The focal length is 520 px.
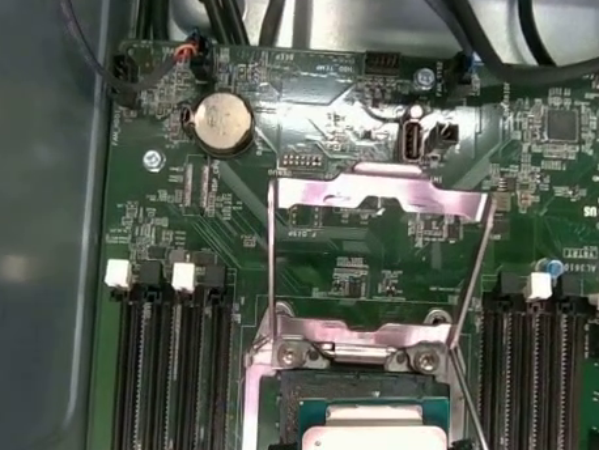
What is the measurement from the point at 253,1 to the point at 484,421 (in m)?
0.181

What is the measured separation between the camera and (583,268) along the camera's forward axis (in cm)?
17.9

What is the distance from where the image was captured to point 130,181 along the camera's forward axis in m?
0.187

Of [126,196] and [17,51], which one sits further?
[126,196]

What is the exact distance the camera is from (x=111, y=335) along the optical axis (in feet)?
0.586

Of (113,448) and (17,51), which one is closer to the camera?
(17,51)

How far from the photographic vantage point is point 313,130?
188 mm

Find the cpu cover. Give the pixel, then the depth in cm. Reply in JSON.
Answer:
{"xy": [378, 186], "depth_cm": 13.6}

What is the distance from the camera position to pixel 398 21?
0.206 metres

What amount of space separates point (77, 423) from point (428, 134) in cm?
15.5

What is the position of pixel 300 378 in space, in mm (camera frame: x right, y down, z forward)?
(0, 47, 159)

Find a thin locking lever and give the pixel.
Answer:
(270,258)

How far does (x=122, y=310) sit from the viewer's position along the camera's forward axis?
179mm

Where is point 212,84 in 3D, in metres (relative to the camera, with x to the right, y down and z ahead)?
(-0.031, -0.050, 0.191)

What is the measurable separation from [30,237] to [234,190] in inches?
2.59

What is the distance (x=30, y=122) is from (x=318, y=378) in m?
0.108

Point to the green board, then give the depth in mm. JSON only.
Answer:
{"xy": [359, 263], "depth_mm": 182}

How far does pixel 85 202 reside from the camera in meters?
0.179

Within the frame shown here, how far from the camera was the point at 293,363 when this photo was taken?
17.3cm

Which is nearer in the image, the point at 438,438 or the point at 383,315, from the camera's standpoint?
the point at 438,438
